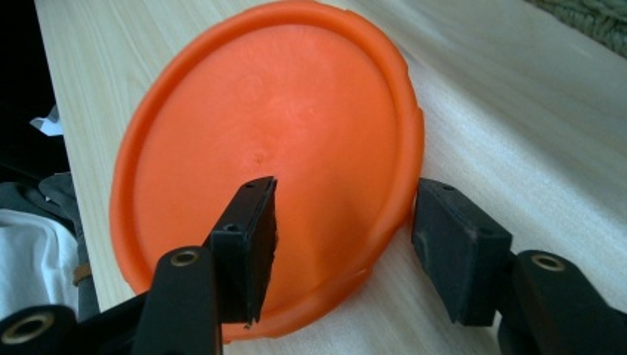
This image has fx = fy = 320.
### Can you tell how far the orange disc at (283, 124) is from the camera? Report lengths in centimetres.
14.9 cm

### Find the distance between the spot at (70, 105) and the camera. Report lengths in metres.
0.248 m

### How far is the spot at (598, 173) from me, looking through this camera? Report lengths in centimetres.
10.0 cm

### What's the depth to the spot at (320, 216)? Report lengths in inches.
5.1 in

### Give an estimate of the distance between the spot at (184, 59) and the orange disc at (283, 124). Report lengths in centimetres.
7.2 cm

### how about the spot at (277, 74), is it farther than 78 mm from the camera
Yes

